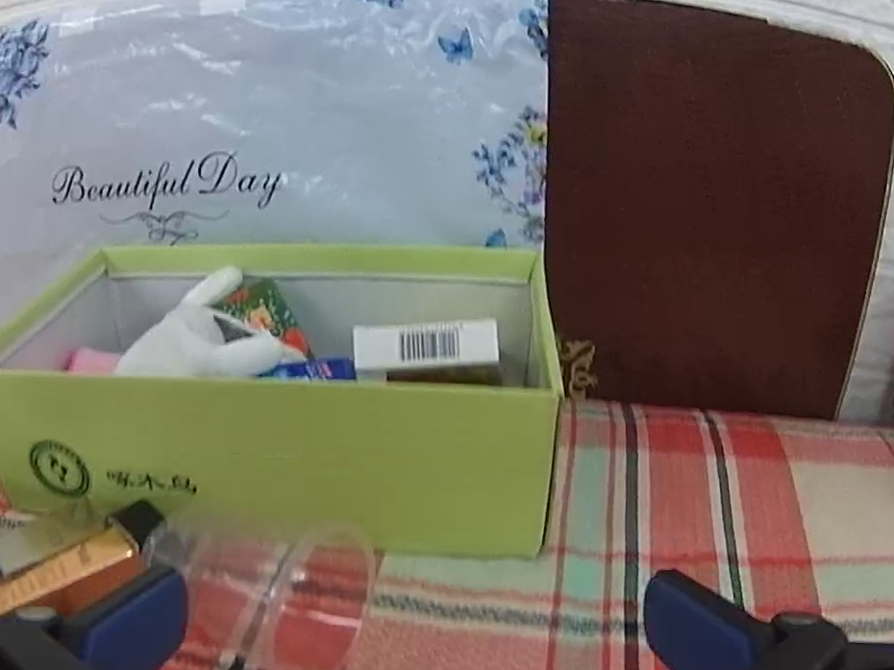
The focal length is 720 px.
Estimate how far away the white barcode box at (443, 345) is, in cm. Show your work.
Actual size ~ 6.6 cm
Edges: (352, 351), (498, 343)
Apparent size = sqrt((498 - 352)**2 + (351 - 343)**2) = 146 px
Depth = focal length * actual size / apparent size = 720 * 6.6 / 146 = 32.5 cm
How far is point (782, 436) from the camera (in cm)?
38.4
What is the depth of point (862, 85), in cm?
31.9
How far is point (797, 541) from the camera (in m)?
0.310
